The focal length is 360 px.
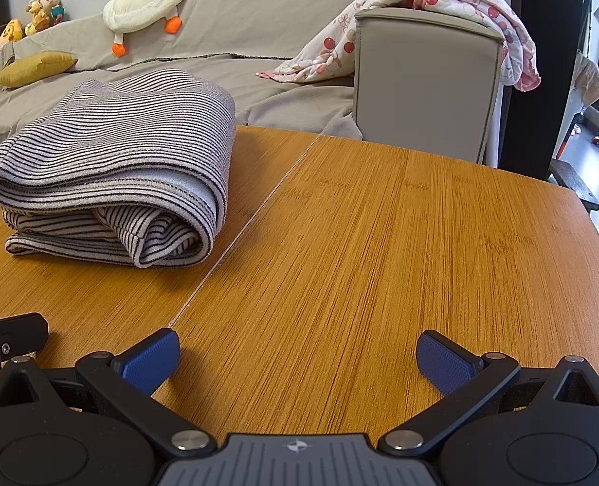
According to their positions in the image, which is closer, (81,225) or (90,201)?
(90,201)

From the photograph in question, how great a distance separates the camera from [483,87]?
19.64 inches

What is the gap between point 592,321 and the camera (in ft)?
0.526

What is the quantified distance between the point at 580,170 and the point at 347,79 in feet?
6.087

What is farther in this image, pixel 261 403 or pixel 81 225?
pixel 81 225

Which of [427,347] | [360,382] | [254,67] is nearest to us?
[427,347]

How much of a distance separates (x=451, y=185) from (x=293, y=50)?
1036 millimetres

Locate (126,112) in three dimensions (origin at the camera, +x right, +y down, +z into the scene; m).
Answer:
(-0.126, -0.096, 0.232)

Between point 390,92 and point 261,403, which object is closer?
point 261,403

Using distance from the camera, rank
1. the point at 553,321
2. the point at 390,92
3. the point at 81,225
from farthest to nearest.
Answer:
1. the point at 390,92
2. the point at 81,225
3. the point at 553,321

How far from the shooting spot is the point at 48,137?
0.191 m

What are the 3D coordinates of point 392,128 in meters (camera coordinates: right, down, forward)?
(0.161, -0.198, 0.595)

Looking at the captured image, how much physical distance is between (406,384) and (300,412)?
0.046 metres

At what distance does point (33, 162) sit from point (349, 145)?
0.875 ft

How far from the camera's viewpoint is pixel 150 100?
9.61 inches

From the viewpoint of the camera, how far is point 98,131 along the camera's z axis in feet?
0.694

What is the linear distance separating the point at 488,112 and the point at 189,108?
50.1 cm

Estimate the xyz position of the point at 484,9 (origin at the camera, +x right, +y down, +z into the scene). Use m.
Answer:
(0.355, -0.449, 0.528)

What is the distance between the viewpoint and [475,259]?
0.206 m

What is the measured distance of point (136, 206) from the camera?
17.2 centimetres

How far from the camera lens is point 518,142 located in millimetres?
1008

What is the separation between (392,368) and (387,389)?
0.011m

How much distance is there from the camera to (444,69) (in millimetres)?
505
